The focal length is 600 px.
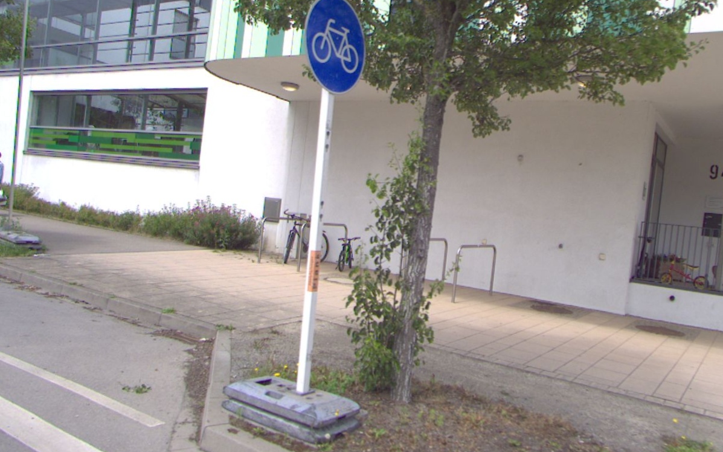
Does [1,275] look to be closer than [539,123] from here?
Yes

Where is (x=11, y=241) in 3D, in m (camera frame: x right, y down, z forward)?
(-5.78, 0.25, 10.40)

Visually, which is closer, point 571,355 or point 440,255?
point 571,355

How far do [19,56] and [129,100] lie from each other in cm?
855

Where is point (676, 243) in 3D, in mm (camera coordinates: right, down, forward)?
(6870, 376, 12497)

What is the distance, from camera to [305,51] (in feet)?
11.3

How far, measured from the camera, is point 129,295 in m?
7.96

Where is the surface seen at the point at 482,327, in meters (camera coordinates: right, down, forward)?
(1.62, 1.30, 7.81)

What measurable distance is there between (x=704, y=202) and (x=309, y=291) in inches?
344

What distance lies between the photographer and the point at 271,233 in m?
14.8

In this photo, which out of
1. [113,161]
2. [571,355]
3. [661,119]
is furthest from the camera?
[113,161]

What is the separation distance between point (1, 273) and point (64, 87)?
1336 centimetres

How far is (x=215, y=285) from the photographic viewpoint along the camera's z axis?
9.18 m

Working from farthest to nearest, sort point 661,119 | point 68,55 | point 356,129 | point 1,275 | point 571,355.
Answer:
point 68,55, point 356,129, point 661,119, point 1,275, point 571,355

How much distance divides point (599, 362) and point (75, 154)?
18485mm

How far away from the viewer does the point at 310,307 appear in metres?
8.29

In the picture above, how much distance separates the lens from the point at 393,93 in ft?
16.0

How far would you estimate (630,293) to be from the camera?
9.93 meters

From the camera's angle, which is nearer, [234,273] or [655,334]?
[655,334]

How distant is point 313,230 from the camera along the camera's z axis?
13.3m

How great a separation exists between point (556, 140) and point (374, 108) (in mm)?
4218

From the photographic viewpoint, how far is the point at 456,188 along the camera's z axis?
468 inches

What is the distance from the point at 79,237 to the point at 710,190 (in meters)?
13.8
